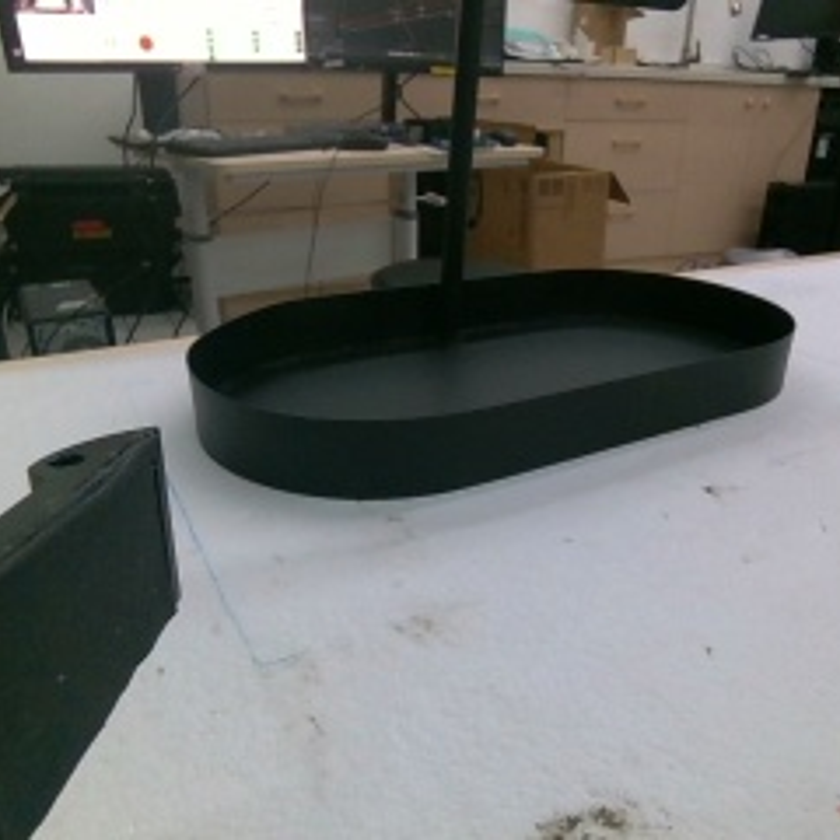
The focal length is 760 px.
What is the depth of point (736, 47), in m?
3.377
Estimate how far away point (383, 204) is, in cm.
215.3
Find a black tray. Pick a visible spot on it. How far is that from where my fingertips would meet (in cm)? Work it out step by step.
Where the fingertips would meet: at (523, 470), depth ≈ 11.4 cm
Black tray: at (498, 376), depth ≈ 38.0 cm
Forward = object depth − fingertip depth = 38.0 − 11.4 = 26.6 cm
Right of the fingertips ≈ 1.0 cm
Down from the fingertips ≈ -2.9 cm
Straight-line distance = √(forward² + right² + down²) = √(26.6² + 1.0² + (-2.9)²) = 26.8 cm
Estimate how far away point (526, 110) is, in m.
2.827
